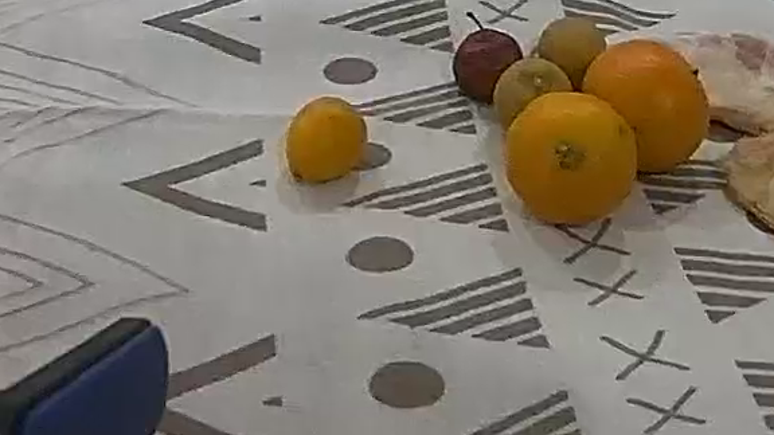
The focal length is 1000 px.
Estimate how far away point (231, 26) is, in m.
0.363
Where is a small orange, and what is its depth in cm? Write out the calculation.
Location: (566, 153)
Edge pixels: (504, 157), (636, 157)
Span in the image = 636 - 504 = 132 px
Real span ~ 3.9 cm
Distance = focal length * real span / span in the image = 1000 * 3.9 / 132 = 29.5 cm
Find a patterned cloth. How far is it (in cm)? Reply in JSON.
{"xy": [14, 141], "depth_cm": 29.8}
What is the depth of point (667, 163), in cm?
32.0
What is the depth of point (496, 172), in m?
0.321
